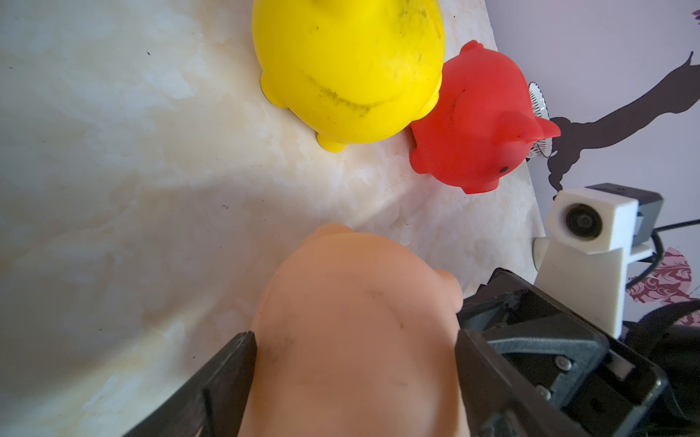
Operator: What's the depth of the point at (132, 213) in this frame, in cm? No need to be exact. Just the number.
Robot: 12
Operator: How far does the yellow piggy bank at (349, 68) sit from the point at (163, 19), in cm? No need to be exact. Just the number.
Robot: 11
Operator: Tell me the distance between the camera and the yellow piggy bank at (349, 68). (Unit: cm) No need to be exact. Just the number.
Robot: 12
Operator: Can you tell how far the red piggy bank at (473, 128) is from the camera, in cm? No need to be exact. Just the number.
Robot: 20
